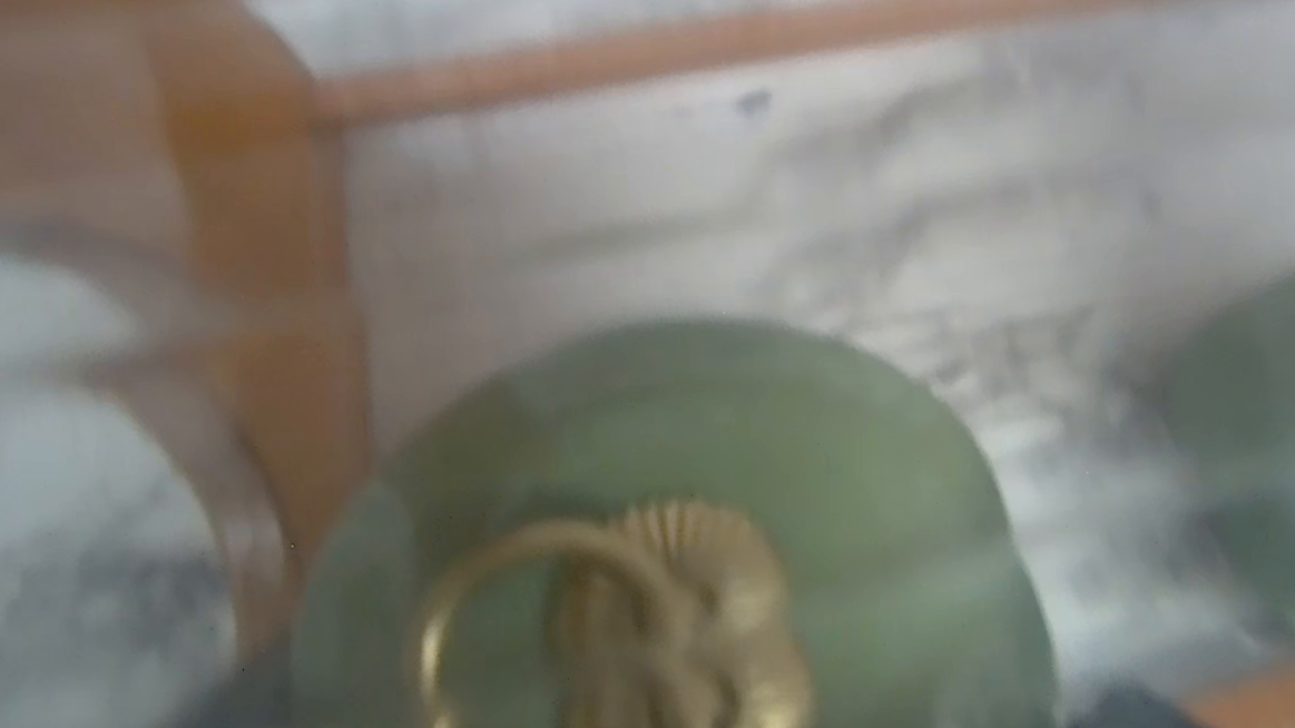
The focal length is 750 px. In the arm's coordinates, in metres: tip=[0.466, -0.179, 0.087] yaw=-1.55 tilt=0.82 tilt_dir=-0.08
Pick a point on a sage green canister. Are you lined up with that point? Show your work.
Sage green canister: pixel (673, 588)
Spot straight below the gripper: (710, 687)
Offset right in the image ≈ -0.007 m
Offset up in the image ≈ 0.012 m
Image right, in the arm's axes = (cos(yaw), sin(yaw)) = (cos(-1.55), sin(-1.55)) = (0.021, -1.000)
Image up, in the arm's axes = (-sin(yaw), cos(yaw)) = (1.000, 0.021)
Move = offset right * image right + offset up * image up = -0.007 * (0.021, -1.000) + 0.012 * (1.000, 0.021) = (0.012, 0.007) m
New position = tip + move = (0.466, -0.179) + (0.012, 0.007) = (0.478, -0.172) m
Length of the move = sqrt(0.012^2 + 0.007^2) = 0.014 m
Lined up (within 0.02 m)? 0.014 < 0.02, so yes
